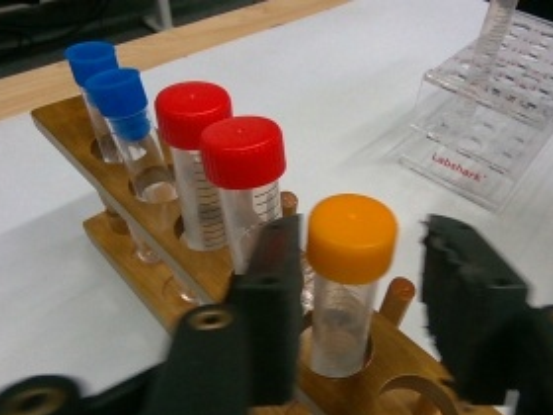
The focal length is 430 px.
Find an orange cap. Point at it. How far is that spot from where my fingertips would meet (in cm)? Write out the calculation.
Where the fingertips would meet: pixel (360, 266), depth ≈ 11.4 cm
Orange cap: pixel (350, 236), depth ≈ 8.0 cm
Forward = object depth - fingertip depth = 8.0 - 11.4 = -3.4 cm
Right of the fingertips ≈ -0.5 cm
Down from the fingertips ≈ -0.8 cm
Total distance = √(forward² + right² + down²) = √((-3.4)² + (-0.5)² + (-0.8)²) = 3.5 cm
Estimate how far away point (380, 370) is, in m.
0.120
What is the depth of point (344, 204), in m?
0.086
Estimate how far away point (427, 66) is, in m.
0.432
